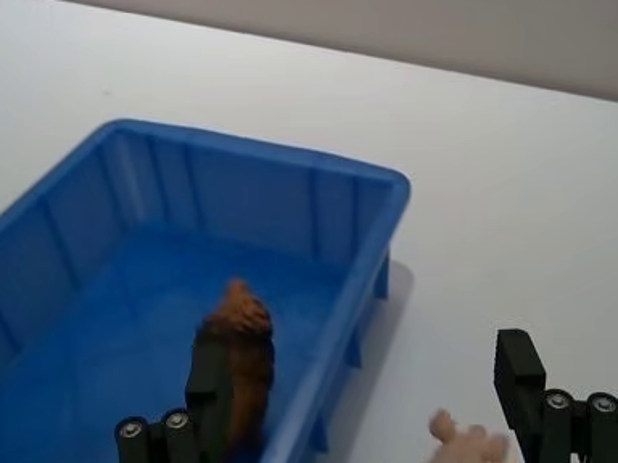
Query: the box seen at x=269, y=148 further from lens than the pink doll seen at x=464, y=455
Reply YES or NO.
Result: YES
Query: Is it the case that pixel x=250, y=410 lies farther from the camera than pixel x=145, y=246? Reply YES or NO.
Result: NO
Query: Find the real distance, not the image one, between the pink doll seen at x=464, y=455 and pixel x=332, y=237. Roughly is fine.
Result: 6 inches
Query: Taking pixel x=272, y=193 as the closer one, how much farther is pixel x=377, y=153? Roughly is fine.
Result: 4 inches
Query: which one is more distant pixel x=605, y=24 or pixel x=332, y=237
Result: pixel x=605, y=24
Query: If I'm looking through this camera, how far away is pixel x=520, y=275? Roughly is fine.
Result: 14 inches
Query: Based on this photo, what's the distance between pixel x=272, y=193 and the box seen at x=269, y=148? Roughly is fine.
Result: 1 inch
